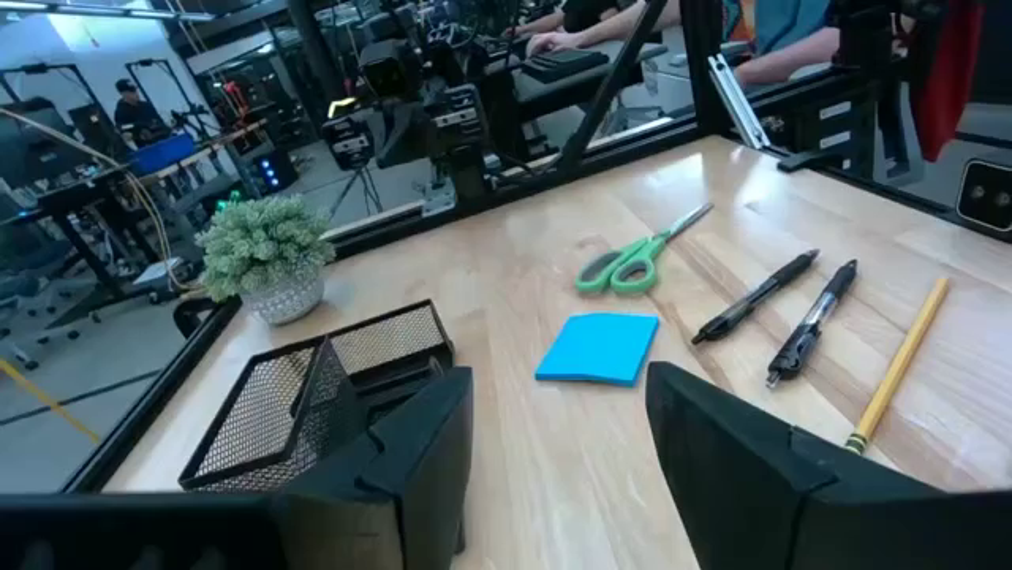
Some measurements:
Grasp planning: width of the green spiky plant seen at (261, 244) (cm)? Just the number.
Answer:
13.0
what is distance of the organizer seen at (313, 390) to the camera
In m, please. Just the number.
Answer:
0.272
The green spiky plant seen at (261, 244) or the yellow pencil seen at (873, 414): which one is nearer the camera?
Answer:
yellow pencil
